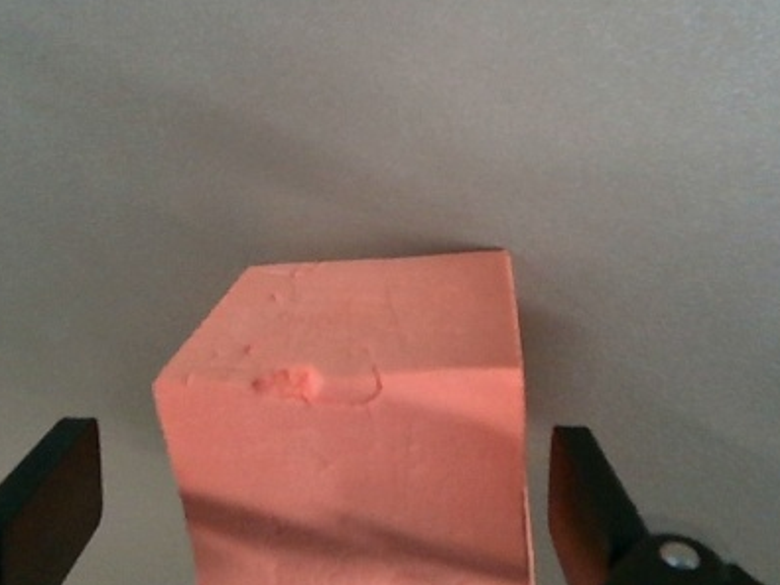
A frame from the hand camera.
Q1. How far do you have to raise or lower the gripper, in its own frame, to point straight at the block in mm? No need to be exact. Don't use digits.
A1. Up by thirty millimetres

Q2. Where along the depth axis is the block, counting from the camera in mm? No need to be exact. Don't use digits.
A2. One hundred twenty-two millimetres

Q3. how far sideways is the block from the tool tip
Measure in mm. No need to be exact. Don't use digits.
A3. Right by five millimetres

